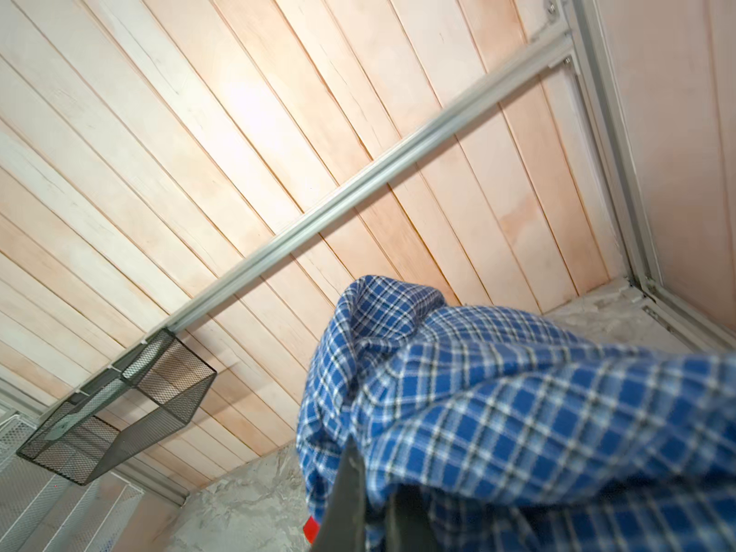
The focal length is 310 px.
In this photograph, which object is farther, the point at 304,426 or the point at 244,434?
the point at 244,434

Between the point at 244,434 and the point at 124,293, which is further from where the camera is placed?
the point at 244,434

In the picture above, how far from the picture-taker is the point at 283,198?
0.51m

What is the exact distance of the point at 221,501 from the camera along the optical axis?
29.36 inches

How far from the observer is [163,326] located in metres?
0.57

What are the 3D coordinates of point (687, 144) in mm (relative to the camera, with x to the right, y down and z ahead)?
(352, -136, 332)

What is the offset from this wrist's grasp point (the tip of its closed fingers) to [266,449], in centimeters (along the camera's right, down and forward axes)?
(-25.5, 35.7, 69.0)

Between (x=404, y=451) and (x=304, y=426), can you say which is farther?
(x=304, y=426)

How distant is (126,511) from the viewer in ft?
2.24

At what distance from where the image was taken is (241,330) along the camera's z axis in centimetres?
63.3

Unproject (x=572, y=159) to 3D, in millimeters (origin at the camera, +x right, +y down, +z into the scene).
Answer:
(309, -165, 460)

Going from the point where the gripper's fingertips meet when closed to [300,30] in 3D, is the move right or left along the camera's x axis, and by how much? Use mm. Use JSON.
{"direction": "left", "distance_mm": 89}

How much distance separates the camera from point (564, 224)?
50.6 cm

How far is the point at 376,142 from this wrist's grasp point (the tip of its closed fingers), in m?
0.43

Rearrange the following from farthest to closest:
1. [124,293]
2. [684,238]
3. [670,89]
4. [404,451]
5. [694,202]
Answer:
[124,293], [684,238], [694,202], [670,89], [404,451]

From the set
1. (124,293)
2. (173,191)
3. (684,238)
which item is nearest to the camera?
(684,238)

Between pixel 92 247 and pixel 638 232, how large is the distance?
36.19 inches

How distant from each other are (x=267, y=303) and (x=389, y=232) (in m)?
0.27

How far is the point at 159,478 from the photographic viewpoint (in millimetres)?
841

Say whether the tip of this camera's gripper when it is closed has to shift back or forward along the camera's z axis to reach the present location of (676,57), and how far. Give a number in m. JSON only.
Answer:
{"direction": "forward", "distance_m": 0.199}

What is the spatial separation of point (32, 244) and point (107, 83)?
1.070 feet

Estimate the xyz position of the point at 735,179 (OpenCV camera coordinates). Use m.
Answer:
(0.369, -0.091, 0.304)

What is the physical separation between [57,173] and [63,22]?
0.21 m

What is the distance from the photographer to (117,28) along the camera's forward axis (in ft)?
1.36

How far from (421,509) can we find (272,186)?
19.59 inches

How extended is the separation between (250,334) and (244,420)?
24.4 centimetres

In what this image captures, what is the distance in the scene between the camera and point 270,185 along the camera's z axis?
498 millimetres
